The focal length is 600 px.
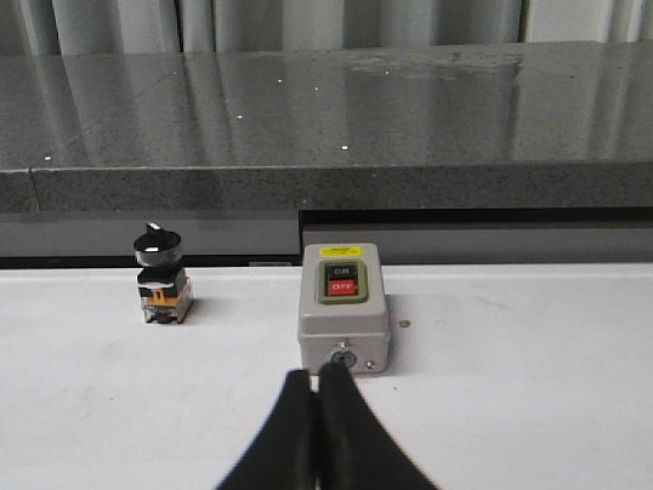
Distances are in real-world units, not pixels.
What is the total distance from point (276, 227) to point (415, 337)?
16.5 centimetres

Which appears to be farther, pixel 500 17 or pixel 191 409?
pixel 500 17

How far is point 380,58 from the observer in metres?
0.919

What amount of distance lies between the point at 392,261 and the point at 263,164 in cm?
14.4

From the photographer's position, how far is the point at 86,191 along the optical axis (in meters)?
0.502

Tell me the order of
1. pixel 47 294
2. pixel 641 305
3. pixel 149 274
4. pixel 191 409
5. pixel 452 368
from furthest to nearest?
pixel 47 294 > pixel 641 305 > pixel 149 274 > pixel 452 368 > pixel 191 409

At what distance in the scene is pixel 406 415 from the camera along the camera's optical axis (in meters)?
0.363

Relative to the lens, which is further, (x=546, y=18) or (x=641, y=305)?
(x=546, y=18)

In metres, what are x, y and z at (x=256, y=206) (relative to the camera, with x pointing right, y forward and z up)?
(-0.059, 0.502, 0.032)

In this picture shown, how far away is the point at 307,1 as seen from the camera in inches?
41.66

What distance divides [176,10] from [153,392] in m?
0.842

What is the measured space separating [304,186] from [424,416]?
0.215 m

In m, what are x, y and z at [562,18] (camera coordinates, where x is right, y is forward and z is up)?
(0.394, 1.020, 0.378)

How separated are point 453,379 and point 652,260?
24.9 centimetres

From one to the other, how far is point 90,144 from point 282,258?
20.8cm

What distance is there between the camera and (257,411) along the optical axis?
0.369m

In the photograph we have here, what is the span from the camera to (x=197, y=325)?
454mm

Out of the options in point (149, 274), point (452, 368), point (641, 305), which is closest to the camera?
point (452, 368)

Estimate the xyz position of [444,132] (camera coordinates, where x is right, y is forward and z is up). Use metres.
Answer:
(0.110, 0.560, 0.104)

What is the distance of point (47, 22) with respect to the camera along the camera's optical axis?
3.482 feet

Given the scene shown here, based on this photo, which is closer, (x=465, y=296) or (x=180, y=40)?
(x=465, y=296)

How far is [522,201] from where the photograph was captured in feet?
1.610

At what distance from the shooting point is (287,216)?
51.8 cm
